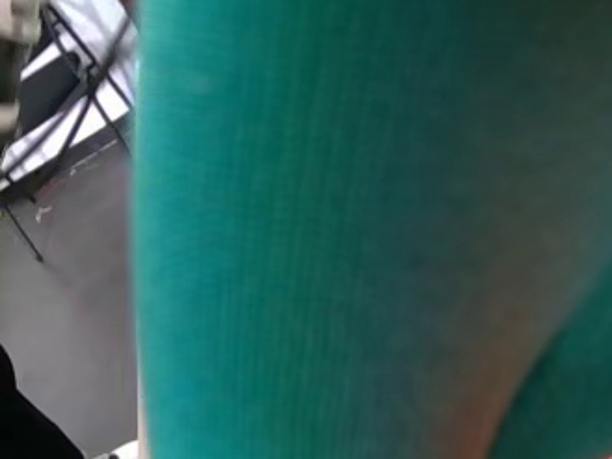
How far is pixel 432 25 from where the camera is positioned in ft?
0.152

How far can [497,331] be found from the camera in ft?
0.186

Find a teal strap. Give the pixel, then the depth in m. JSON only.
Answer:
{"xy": [341, 203], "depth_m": 0.048}

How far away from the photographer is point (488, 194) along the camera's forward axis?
2.05 inches

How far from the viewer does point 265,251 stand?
47mm

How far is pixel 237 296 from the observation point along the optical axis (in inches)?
1.85

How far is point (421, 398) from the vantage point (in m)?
0.053

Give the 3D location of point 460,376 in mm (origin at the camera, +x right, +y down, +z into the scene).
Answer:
(11, 11, 55)

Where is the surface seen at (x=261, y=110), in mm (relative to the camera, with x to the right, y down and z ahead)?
(-3, -7, 45)

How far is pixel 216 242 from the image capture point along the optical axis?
0.046 meters

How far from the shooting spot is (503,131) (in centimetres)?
5.1
